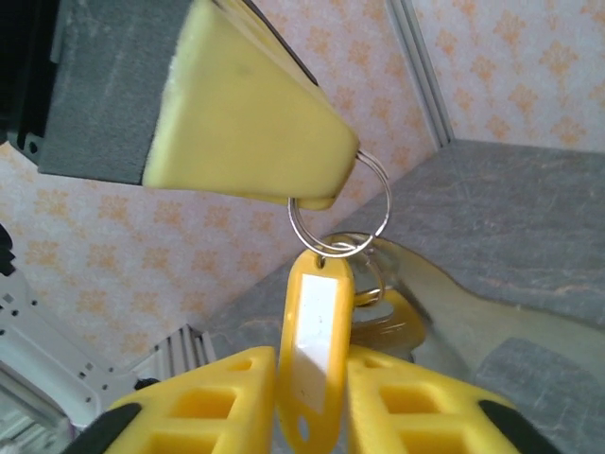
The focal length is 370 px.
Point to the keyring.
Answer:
[367,203]

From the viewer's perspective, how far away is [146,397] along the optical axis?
0.219 feet

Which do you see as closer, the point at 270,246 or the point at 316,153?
the point at 316,153

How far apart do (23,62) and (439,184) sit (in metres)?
0.739

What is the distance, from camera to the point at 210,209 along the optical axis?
73.3 cm

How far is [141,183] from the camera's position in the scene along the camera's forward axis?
0.074m

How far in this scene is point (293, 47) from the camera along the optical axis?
70.9cm

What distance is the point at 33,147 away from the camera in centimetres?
9.5

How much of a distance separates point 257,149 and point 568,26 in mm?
659

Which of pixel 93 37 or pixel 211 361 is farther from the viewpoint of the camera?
pixel 211 361

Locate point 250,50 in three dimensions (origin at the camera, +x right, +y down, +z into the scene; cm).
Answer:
(-1.0, -3.0, 6.5)

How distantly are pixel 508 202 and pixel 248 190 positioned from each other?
0.629m

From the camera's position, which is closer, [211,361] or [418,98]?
[211,361]

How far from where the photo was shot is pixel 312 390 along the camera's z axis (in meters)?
0.085

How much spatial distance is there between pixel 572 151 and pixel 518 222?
7.75 inches

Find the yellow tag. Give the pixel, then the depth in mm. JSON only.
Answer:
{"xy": [317, 322], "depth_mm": 86}

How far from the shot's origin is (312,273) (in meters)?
0.089

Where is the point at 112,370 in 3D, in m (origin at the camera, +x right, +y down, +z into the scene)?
(-0.228, 0.171, 0.429)

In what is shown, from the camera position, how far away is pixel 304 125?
0.070 metres
